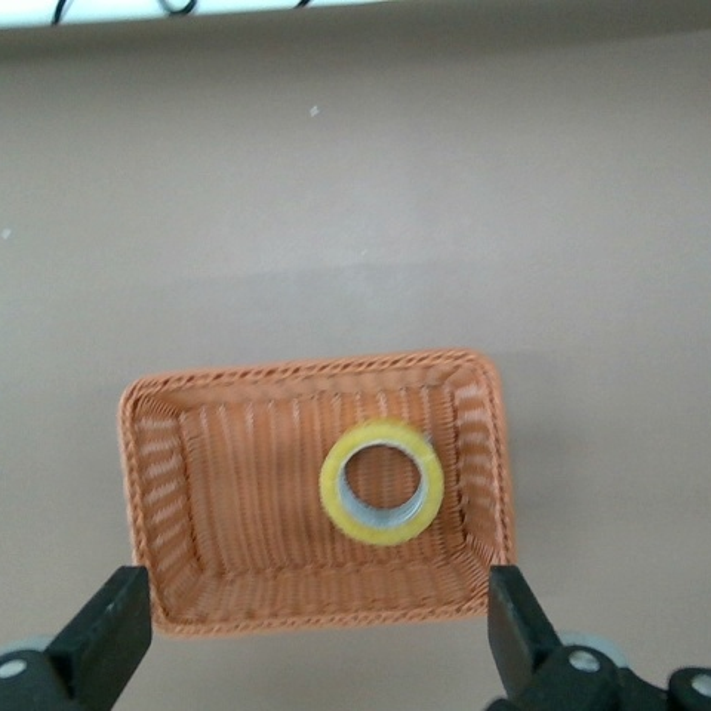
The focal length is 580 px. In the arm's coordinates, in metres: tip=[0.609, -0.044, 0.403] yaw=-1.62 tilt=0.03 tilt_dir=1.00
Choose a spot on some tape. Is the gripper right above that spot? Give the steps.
Tape: pixel (382, 483)
Where the gripper would land: (359, 396)
Gap right in the picture ≈ 0.021 m
Gap up in the picture ≈ -0.088 m
Picture right, in the arm's axes = (cos(yaw), sin(yaw)) = (cos(-1.62), sin(-1.62)) = (-0.049, -0.999)
Picture up, in the arm's axes = (-sin(yaw), cos(yaw)) = (0.999, -0.049)
Move = gap right * picture right + gap up * picture up = 0.021 * (-0.049, -0.999) + (-0.088) * (0.999, -0.049) = (-0.089, -0.017) m
Goal = tip + move = (0.609, -0.044) + (-0.089, -0.017) = (0.520, -0.061) m
Length of the move = sqrt((-0.089)^2 + (-0.017)^2) = 0.091 m
Lined up (within 0.02 m)? 0.091 >= 0.02, so no
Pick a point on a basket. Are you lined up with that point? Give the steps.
Basket: pixel (162, 489)
Where the gripper would land: (359, 396)
Gap right in the picture ≈ -0.188 m
Gap up in the picture ≈ -0.081 m
Picture right, in the arm's axes = (cos(yaw), sin(yaw)) = (cos(-1.62), sin(-1.62)) = (-0.049, -0.999)
Picture up, in the arm's axes = (-sin(yaw), cos(yaw)) = (0.999, -0.049)
Move = gap right * picture right + gap up * picture up = -0.188 * (-0.049, -0.999) + (-0.081) * (0.999, -0.049) = (-0.072, 0.192) m
Goal = tip + move = (0.609, -0.044) + (-0.072, 0.192) = (0.537, 0.148) m
Length of the move = sqrt((-0.072)^2 + 0.192^2) = 0.205 m
Lined up (within 0.02 m)? 0.205 >= 0.02, so no
